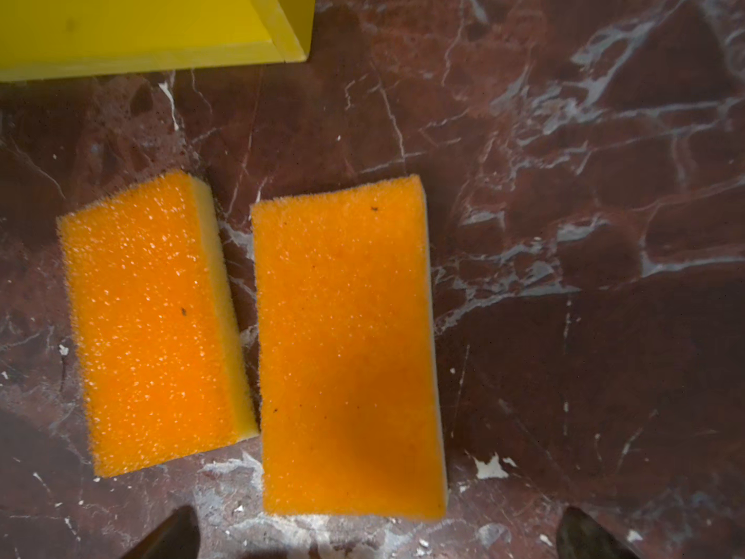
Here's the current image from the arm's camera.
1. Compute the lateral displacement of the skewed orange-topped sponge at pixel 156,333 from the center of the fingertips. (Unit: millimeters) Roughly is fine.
90 mm to the left
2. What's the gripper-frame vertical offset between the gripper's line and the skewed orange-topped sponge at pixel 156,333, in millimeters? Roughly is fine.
14 mm up
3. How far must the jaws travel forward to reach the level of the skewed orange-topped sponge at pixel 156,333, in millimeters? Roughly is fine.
73 mm
